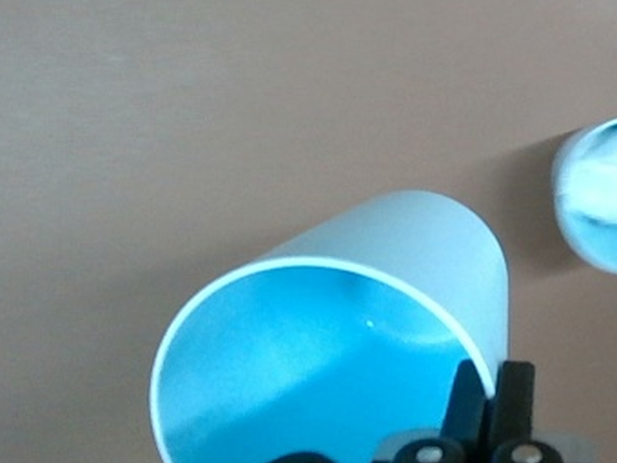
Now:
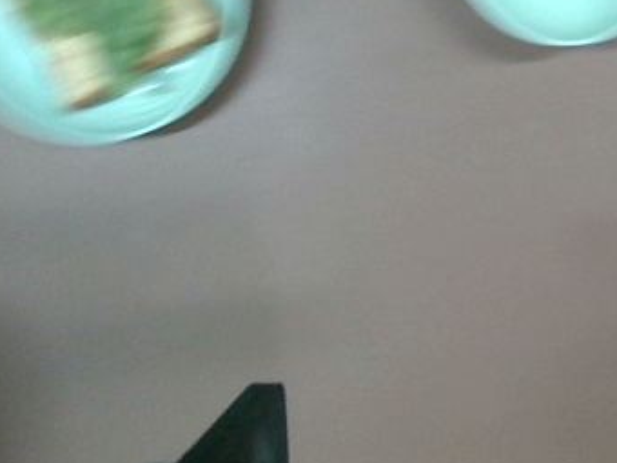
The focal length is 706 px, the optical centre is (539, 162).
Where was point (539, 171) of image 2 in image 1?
[126, 119]
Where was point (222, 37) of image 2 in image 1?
out of view
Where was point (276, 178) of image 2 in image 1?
out of view
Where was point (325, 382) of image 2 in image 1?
out of view
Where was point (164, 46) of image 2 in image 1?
out of view
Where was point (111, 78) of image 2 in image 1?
out of view
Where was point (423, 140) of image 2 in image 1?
out of view
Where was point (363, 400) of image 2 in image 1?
out of view
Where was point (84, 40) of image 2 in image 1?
out of view
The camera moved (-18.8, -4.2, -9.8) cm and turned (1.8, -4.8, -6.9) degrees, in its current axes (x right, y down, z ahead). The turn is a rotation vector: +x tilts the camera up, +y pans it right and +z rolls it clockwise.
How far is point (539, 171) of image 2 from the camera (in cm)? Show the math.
Same point in image 1: (126, 119)
Lens distortion: small
Corrected for the turn = (126, 119) rotated by (-1.8, 4.8, 6.9) degrees = (209, 99)
Disparity in x = 209 - 539 = -330 px
Pixels from centre = 209 - 539 = -330 px
Depth = (focal length × move right - pixels from centre × move ahead) / disparity = (706 × (-18.8) - (-330) × (-9.8)) / (-330) = (-13272.8 - 3234) / (-330) = -16506.8 / (-330) = 50.0 cm
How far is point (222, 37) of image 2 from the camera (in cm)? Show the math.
Same point in image 1: out of view, so can't triangulate
Estimated depth ≈ 46.4 cm
